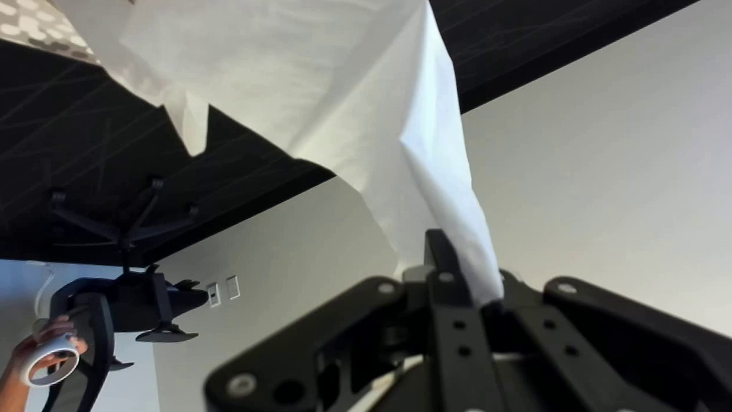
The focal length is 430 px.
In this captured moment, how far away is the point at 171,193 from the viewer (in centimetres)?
221.3

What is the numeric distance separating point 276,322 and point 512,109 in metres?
1.598

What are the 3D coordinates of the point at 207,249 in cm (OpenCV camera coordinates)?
(-96.9, 26.5, 264.1)

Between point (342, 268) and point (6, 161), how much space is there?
145.1cm

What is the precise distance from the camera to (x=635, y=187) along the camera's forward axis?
1.694 meters

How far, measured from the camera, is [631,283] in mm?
1625

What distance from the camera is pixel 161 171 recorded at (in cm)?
200.5

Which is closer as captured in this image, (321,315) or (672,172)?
(321,315)

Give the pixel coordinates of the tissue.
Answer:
(316, 73)

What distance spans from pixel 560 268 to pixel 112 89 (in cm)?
179.4

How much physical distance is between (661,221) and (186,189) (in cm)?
213.1

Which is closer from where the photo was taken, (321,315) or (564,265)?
(321,315)

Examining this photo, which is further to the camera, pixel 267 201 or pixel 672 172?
pixel 267 201

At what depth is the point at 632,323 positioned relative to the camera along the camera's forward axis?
104 mm

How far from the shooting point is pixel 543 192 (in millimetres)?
1849

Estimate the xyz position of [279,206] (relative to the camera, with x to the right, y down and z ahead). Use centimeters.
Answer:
(-49.6, 0.5, 247.4)

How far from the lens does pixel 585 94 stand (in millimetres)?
1868

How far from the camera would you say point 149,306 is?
1.850 meters
